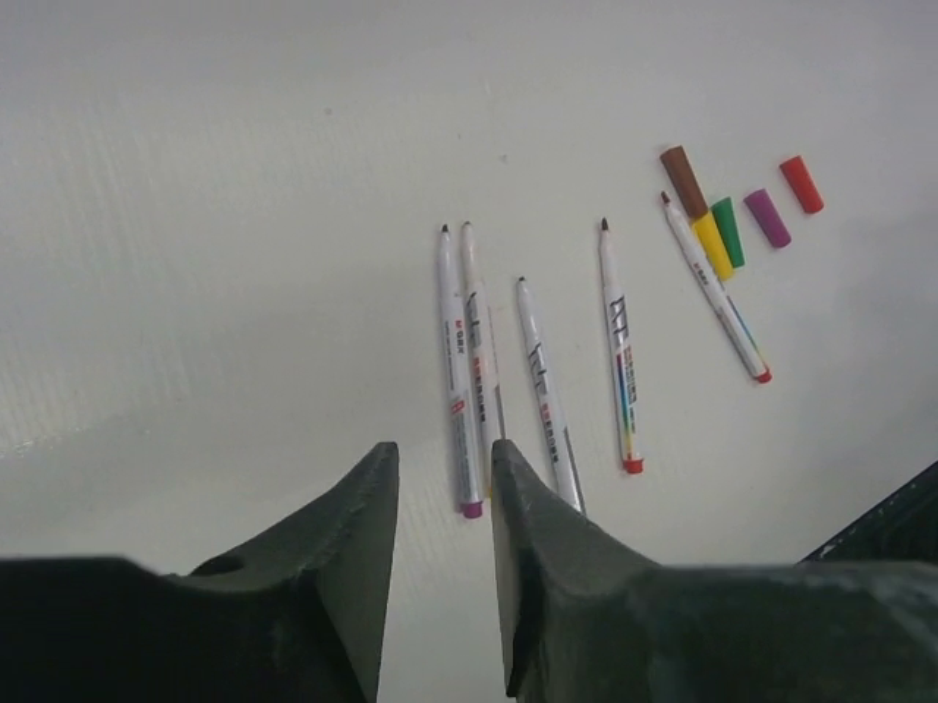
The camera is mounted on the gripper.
1. From the camera's view, which way should the gripper move to get away from the magenta cap at column 756, row 201: left or right?
Left.
2. In a per-half count of items, which half's total, right or left, does the magenta cap at column 756, row 201 add to?
Right.
